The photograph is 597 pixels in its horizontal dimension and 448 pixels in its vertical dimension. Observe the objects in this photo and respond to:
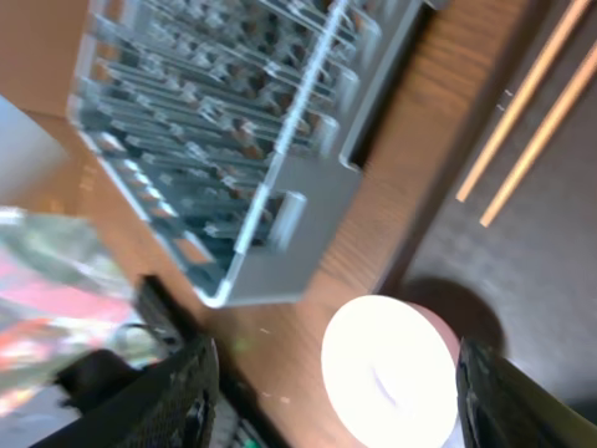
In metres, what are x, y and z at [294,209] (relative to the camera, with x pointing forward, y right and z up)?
(0.358, -0.003, 0.013)

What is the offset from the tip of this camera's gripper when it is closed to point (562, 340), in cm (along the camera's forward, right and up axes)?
(16.2, 17.0, -4.4)

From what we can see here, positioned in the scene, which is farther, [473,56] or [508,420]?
[473,56]

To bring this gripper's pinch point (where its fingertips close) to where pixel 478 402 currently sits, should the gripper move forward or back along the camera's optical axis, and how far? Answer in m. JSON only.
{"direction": "back", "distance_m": 0.023}

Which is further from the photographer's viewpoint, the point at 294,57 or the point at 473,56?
the point at 294,57

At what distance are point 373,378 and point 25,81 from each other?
0.781 m

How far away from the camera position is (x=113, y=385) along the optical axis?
42.8 centimetres

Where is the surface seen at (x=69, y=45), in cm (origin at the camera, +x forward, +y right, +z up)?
(76.1, -41.3, 32.4)

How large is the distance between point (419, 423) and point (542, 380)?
10.0 cm

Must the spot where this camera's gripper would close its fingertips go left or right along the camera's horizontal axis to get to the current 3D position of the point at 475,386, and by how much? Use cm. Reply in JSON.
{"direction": "right", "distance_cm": 2.6}

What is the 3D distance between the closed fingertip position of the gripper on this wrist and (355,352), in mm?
274

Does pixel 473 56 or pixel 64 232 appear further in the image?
pixel 64 232

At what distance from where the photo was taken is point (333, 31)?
0.280 meters

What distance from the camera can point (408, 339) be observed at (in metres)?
0.322

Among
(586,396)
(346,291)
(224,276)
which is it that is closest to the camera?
(586,396)

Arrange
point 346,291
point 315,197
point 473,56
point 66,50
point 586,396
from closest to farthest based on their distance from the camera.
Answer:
point 586,396 → point 473,56 → point 315,197 → point 346,291 → point 66,50

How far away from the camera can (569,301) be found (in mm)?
254

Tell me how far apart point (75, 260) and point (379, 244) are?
86.2cm

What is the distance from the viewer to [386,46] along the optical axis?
0.314 m

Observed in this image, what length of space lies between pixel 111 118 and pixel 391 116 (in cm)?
47.7

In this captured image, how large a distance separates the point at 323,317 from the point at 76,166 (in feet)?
2.310

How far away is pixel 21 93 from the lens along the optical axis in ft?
2.482

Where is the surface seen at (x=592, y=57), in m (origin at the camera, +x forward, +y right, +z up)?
(0.246, 0.193, 0.109)

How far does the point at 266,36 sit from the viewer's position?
1.522 feet

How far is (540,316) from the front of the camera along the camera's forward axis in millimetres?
266

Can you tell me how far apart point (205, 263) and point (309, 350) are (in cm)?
14.1

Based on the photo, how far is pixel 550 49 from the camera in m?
0.263
